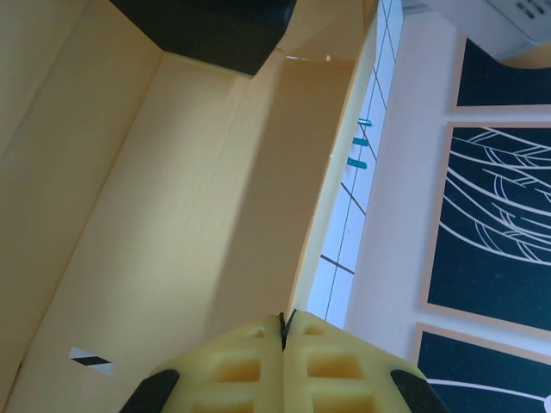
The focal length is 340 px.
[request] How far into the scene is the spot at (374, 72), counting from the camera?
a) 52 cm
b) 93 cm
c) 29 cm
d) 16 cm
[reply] a
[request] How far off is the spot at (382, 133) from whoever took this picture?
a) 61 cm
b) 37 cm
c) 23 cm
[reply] a
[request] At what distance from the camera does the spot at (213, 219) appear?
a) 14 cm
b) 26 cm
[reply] a
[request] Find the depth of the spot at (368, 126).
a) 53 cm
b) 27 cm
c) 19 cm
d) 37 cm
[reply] a
